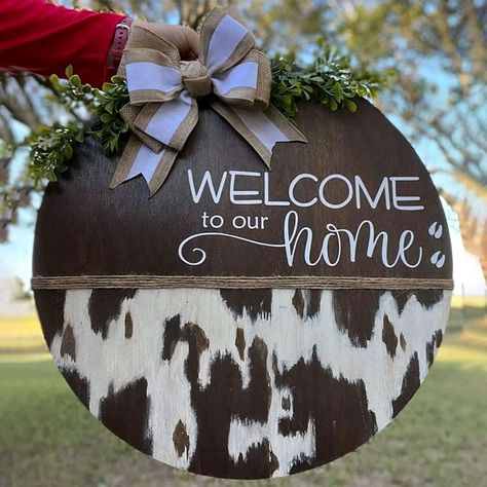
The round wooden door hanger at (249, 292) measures 17.6 in across.
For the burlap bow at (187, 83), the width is 8.1 in.
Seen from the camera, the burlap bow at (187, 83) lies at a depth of 38.8 in.
